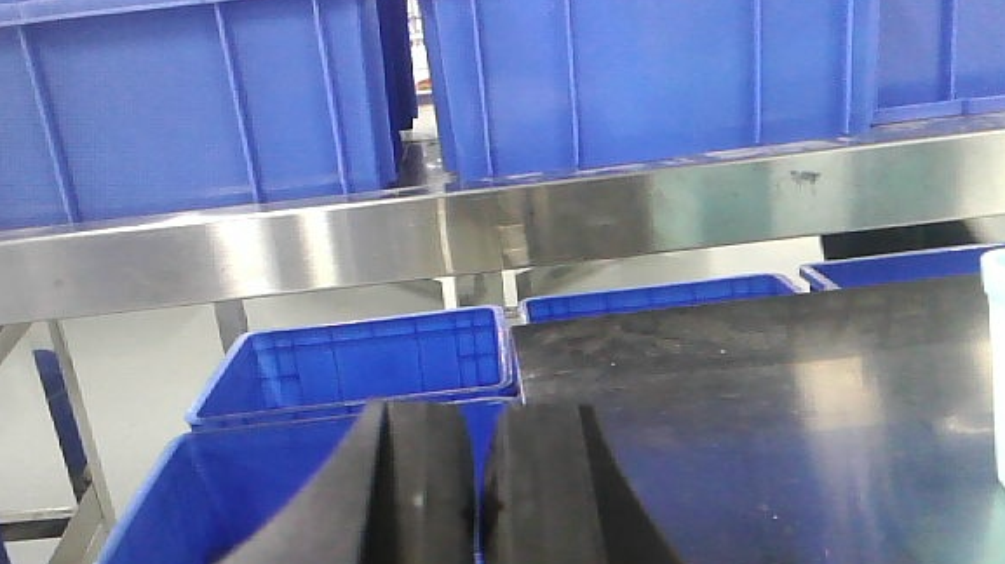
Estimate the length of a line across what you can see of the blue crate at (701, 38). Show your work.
Actual size ≈ 31.2 cm
Endpoints: (432, 75), (877, 15)
Size in pixels = √((877 - 432)² + (75 - 15)²) = 449 px
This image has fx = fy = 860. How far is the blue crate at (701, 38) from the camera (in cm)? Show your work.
Depth = focal length × actual size / size in pixels = 860 × 31.2 / 449 = 59.8 cm
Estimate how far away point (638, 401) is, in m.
0.479
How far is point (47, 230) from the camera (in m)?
0.593
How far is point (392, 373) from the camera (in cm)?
145.0
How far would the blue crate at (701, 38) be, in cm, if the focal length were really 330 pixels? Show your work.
Depth = focal length × actual size / size in pixels = 330 × 31.2 / 449 = 22.9 cm
